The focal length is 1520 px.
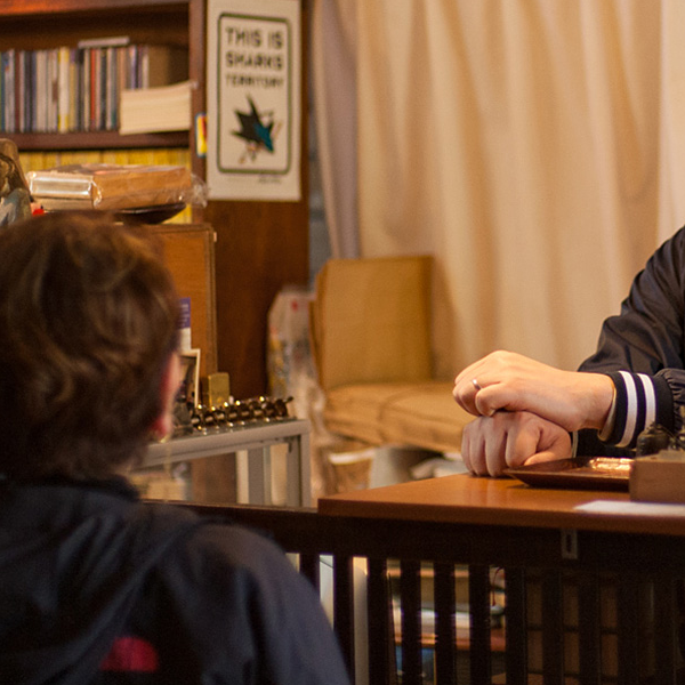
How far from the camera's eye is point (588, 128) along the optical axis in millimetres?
4060

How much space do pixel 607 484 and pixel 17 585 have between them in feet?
2.51

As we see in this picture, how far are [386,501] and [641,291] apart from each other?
43.5 inches

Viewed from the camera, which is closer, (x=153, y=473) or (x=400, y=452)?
(x=153, y=473)

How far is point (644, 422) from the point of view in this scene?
1999 mm

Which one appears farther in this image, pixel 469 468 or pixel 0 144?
pixel 0 144

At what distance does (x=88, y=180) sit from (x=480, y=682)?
131 centimetres

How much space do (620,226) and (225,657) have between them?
3.11 m

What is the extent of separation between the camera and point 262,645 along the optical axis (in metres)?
1.08

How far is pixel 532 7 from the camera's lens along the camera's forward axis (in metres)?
4.12

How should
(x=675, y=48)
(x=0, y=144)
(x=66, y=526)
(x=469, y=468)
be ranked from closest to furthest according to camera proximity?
1. (x=66, y=526)
2. (x=469, y=468)
3. (x=0, y=144)
4. (x=675, y=48)

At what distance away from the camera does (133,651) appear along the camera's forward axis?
3.58 ft

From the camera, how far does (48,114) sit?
4.44 m

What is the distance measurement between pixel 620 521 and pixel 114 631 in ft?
1.87

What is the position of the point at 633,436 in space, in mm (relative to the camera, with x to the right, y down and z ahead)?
(383, 124, 2013)

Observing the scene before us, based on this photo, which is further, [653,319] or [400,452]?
[400,452]

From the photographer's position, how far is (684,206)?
3847mm

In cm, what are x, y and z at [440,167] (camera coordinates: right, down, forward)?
(27, -49, 424)

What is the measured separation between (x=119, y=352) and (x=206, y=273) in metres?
1.71

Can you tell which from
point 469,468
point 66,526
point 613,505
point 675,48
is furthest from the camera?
point 675,48

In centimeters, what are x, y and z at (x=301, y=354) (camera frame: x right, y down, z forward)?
(-11, 3, 415)

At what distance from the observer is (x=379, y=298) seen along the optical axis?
4.15 meters

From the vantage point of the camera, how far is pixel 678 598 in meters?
2.10
